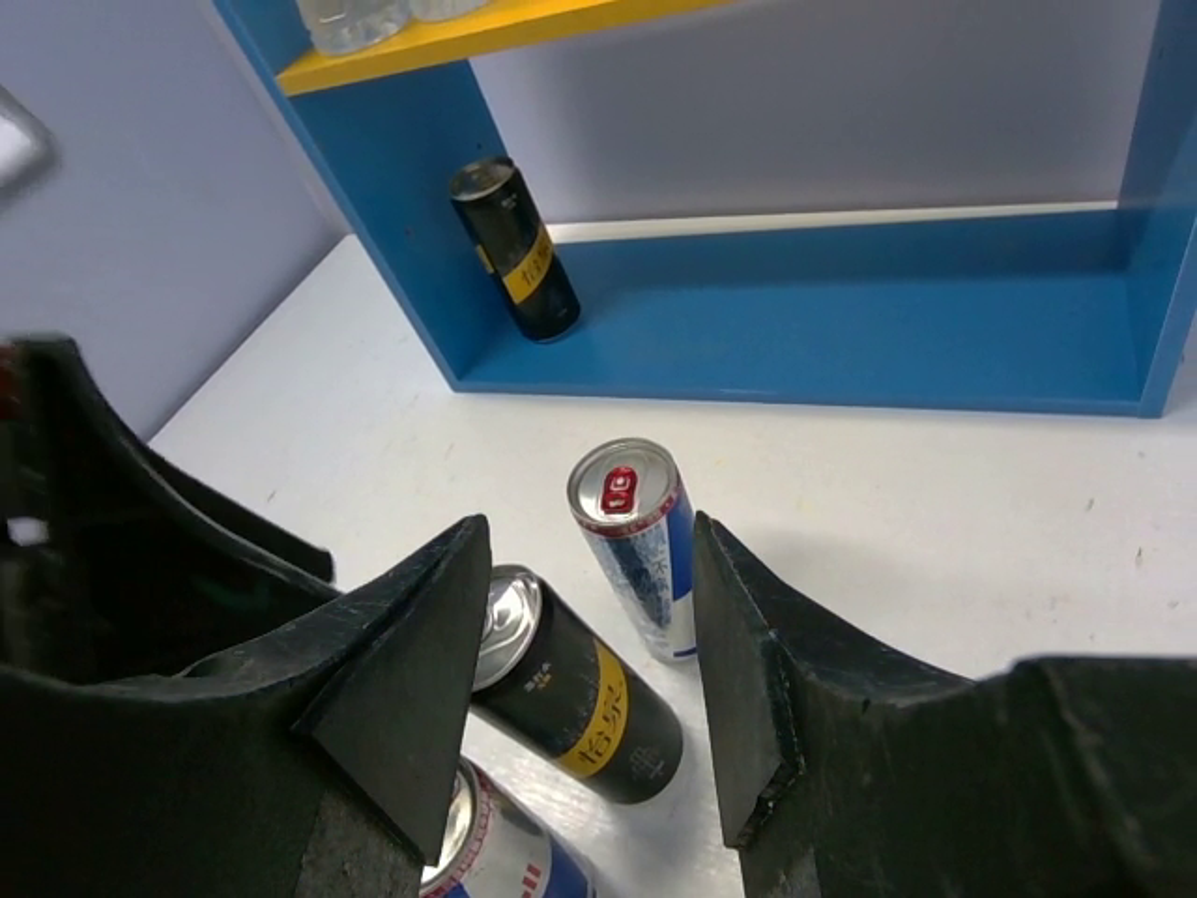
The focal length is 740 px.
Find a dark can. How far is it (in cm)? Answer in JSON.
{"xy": [515, 247], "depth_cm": 56.0}
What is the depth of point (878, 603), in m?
0.399
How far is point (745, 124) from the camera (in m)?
0.626
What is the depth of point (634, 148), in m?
0.685
